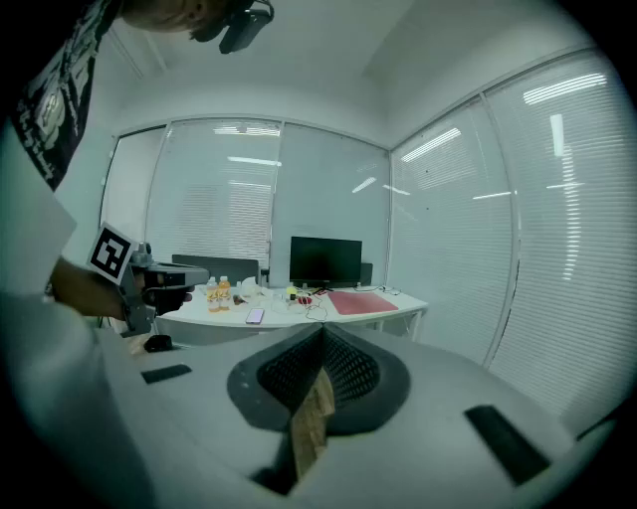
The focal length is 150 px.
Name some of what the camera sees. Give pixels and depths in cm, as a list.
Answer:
- curved white desk (301, 317): 81.6 cm
- orange-drink bottles (222, 295): 75.5 cm
- black monitor (326, 260): 124.1 cm
- pink phone (256, 315): 75.6 cm

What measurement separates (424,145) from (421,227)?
0.796 meters

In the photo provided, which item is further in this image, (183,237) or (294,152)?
(294,152)

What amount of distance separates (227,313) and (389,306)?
41.93 inches

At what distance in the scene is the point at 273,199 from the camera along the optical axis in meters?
1.248

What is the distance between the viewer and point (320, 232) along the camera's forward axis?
1.393m

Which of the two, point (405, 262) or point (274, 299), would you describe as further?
point (405, 262)

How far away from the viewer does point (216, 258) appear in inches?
44.03

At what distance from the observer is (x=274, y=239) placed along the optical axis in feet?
4.207

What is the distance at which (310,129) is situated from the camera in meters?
1.299

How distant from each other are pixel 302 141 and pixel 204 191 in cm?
102.7

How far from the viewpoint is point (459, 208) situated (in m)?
0.850

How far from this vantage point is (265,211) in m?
1.236

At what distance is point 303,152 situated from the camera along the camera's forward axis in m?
1.298

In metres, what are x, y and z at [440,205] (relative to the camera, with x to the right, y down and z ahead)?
(0.955, -0.373, 1.004)

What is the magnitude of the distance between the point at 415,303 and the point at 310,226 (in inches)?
44.03

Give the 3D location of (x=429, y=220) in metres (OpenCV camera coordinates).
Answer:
(0.916, -0.267, 1.112)

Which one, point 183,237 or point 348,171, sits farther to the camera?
point 348,171
